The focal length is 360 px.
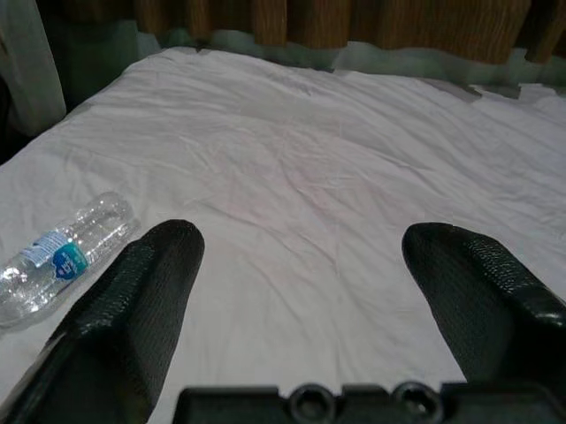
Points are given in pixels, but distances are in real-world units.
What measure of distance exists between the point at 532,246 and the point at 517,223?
0.049 metres

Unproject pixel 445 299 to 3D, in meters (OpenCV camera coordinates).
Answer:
(0.038, 0.021, 0.084)

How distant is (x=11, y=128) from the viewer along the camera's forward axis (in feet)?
2.338

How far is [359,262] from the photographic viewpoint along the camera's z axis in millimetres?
456

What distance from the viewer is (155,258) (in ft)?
0.243

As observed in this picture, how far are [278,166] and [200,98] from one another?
30.3 cm

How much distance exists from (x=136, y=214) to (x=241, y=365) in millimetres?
258

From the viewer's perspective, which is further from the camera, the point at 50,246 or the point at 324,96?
the point at 324,96

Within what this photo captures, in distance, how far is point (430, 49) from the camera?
3.018 feet

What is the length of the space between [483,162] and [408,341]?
0.455 m

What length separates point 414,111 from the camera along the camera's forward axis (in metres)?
0.817

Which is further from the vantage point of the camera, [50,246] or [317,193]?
[317,193]

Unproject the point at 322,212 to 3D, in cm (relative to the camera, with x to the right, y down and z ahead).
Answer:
(5.6, 0.4, 52.8)

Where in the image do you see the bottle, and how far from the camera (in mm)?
(57, 257), 369 mm

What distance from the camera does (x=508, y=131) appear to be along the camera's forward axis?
77.8cm

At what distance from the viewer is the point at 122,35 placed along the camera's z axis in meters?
0.993

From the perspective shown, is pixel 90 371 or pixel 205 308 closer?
pixel 90 371

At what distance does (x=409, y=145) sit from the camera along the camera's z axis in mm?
701
